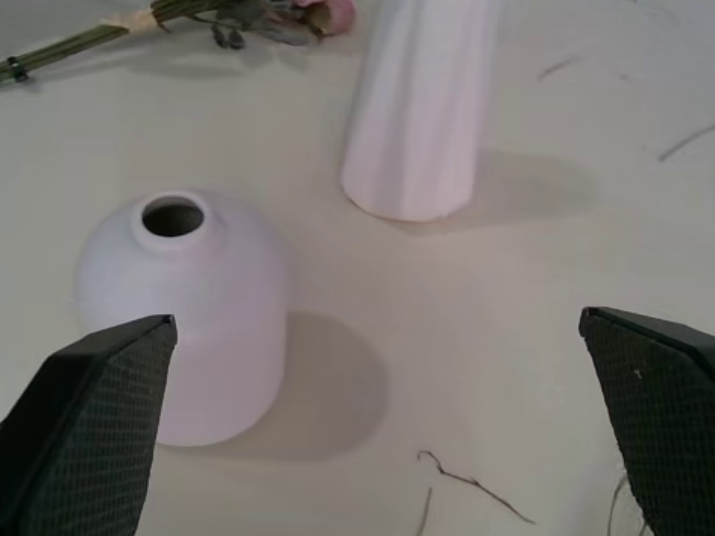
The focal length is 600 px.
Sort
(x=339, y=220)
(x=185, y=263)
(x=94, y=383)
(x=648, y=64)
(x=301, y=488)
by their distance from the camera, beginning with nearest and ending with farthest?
(x=94, y=383) < (x=185, y=263) < (x=301, y=488) < (x=339, y=220) < (x=648, y=64)

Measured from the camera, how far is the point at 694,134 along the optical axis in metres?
0.419

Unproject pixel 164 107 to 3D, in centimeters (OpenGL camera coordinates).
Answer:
(-12.0, 10.0, -37.0)

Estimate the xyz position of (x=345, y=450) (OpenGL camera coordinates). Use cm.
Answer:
(-0.5, -7.4, -24.4)

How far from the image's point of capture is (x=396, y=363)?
0.273 meters

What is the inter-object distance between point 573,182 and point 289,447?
9.40 inches

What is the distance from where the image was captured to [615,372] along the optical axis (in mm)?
93

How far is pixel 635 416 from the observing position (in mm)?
87

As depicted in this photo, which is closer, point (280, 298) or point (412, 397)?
point (280, 298)

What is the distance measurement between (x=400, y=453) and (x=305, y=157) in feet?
0.608

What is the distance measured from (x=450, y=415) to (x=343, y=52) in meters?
0.282

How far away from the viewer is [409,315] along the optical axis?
292 millimetres

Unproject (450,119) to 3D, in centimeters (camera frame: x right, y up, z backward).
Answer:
(4.3, 7.0, -28.6)

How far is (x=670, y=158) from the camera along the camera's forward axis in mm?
398

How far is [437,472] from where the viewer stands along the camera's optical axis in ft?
0.796

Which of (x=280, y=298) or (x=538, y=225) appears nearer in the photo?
(x=280, y=298)

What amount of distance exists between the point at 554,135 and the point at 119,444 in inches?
14.78

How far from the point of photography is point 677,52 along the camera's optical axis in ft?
1.610

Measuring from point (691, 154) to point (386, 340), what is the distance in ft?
0.867

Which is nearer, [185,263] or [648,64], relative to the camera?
[185,263]

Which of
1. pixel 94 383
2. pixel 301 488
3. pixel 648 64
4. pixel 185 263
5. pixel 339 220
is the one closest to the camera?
pixel 94 383

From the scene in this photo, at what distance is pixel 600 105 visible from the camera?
42.8 cm

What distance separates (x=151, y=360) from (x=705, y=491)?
0.074m
